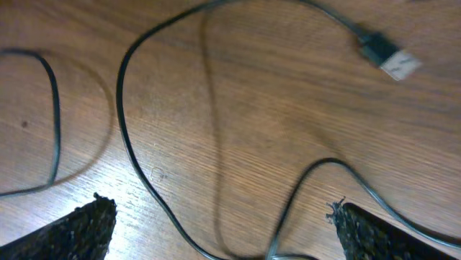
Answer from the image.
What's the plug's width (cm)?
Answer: 1.5 cm
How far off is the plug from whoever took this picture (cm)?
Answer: 14.6 cm
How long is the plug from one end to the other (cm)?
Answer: 3.7 cm
